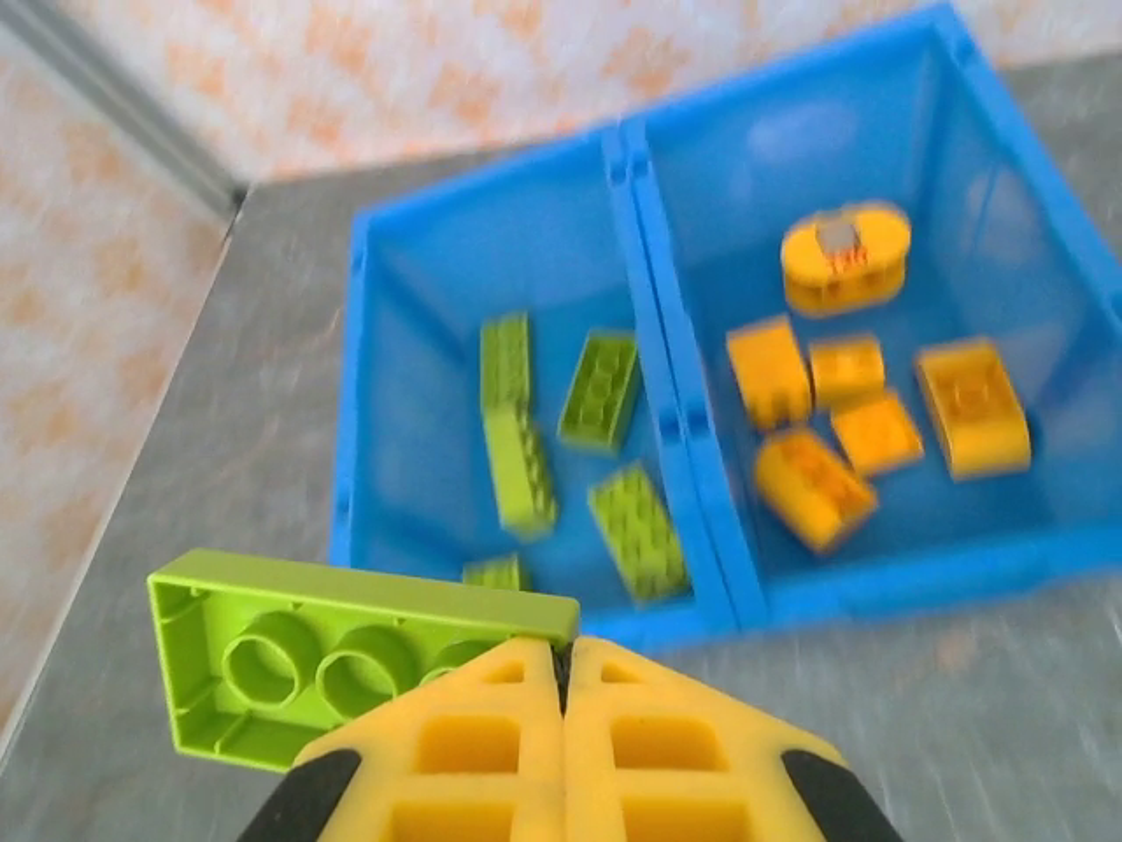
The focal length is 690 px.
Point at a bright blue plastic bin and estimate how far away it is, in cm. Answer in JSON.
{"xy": [898, 114], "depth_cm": 33.3}
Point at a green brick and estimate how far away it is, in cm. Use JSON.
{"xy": [277, 649], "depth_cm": 9.9}
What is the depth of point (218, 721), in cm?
11.0
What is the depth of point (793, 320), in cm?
37.8
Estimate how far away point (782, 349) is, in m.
0.34
